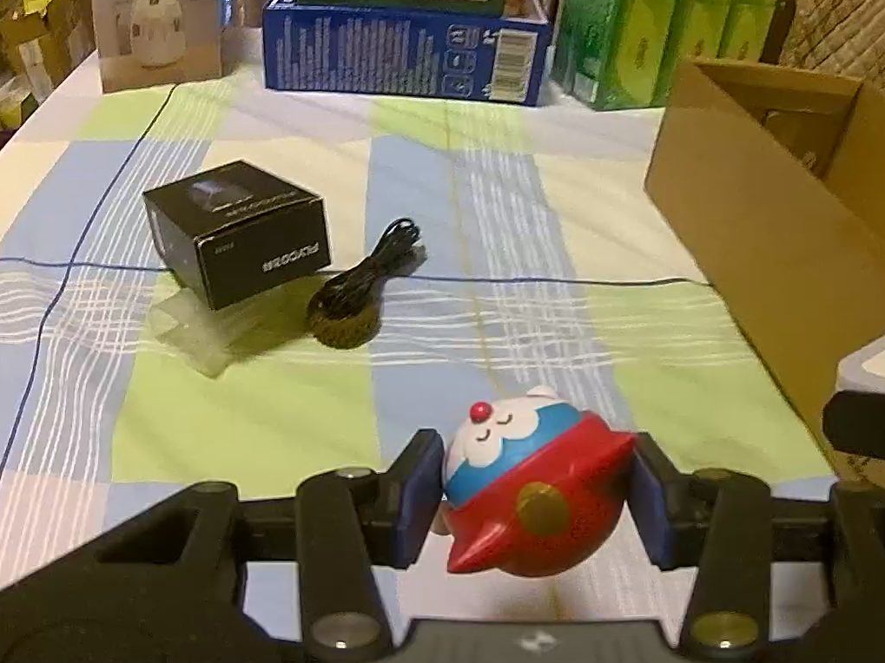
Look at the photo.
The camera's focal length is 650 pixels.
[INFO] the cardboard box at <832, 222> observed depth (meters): 0.340
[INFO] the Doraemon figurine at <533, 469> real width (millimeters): 39
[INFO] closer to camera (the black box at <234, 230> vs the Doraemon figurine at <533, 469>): Doraemon figurine
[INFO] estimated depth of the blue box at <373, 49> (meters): 0.579
